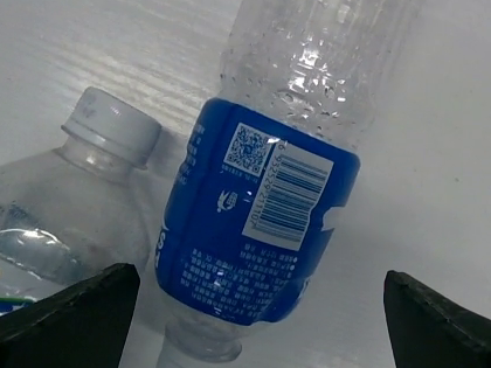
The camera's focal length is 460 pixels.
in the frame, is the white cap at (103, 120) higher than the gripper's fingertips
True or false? True.
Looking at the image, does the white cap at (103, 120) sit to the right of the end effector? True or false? False.
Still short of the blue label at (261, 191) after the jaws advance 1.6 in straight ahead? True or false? False.
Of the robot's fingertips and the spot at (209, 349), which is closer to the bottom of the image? The spot at (209, 349).
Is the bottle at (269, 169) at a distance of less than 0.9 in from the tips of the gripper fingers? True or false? False.
